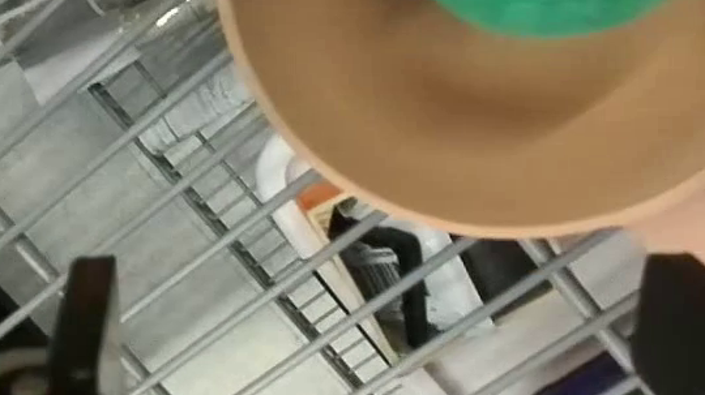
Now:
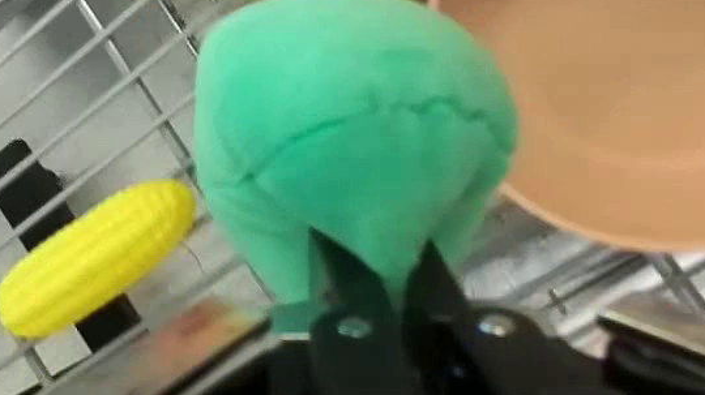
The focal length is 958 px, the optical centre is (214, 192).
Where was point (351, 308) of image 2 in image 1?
on the gripper
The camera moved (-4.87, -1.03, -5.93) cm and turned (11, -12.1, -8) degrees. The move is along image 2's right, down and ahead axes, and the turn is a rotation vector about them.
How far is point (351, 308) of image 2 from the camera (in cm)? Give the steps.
Same point in image 1: it moves with the camera, so can't triangulate
Depth by eye ≈ 13.9 cm
